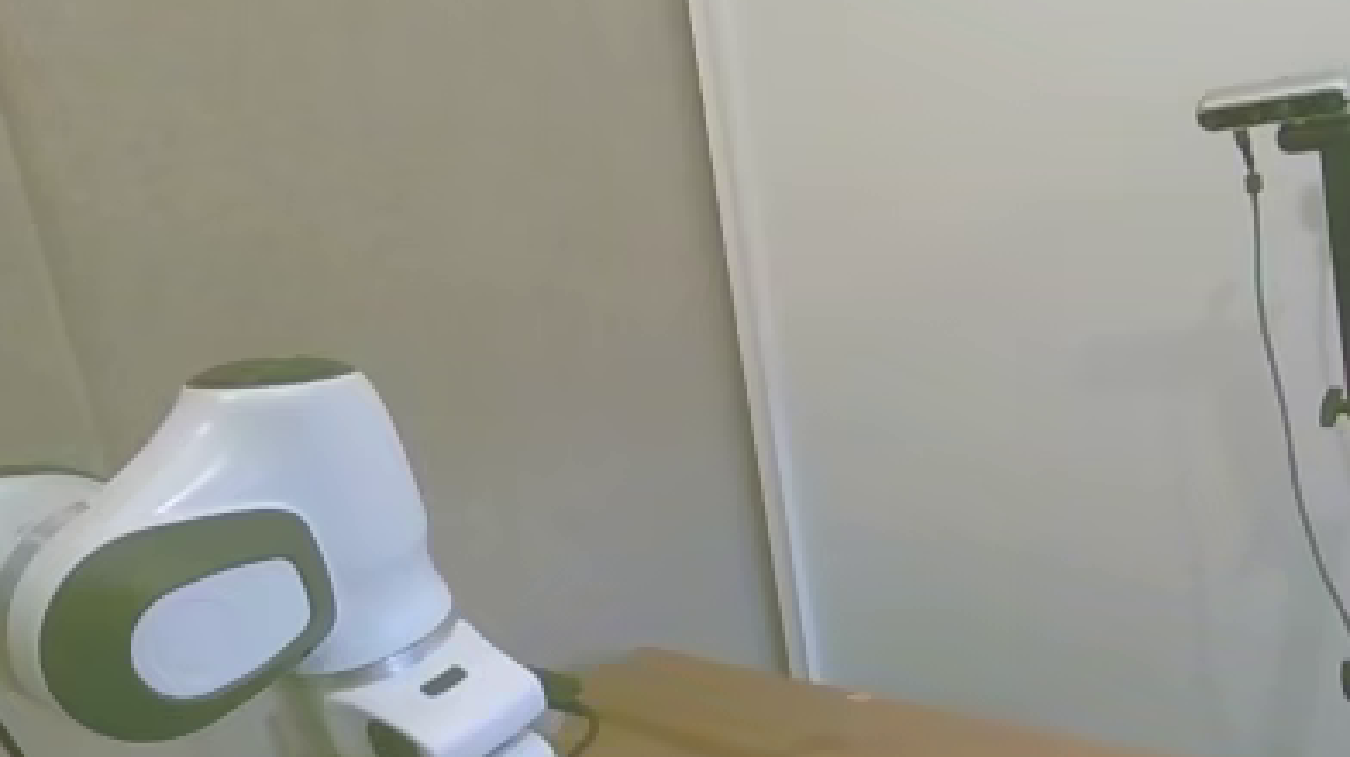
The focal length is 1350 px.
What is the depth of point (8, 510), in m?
0.562
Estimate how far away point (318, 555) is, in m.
0.556
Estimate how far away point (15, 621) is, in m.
0.515
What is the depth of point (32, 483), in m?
0.587
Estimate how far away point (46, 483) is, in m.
0.587
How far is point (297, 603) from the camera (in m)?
0.548
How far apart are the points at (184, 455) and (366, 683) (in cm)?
12.5
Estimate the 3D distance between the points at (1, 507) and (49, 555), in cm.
7.5
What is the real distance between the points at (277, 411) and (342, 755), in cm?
16.2
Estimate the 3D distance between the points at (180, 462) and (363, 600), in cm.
9.5
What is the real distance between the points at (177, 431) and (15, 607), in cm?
8.9
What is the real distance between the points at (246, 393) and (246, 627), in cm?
9.6
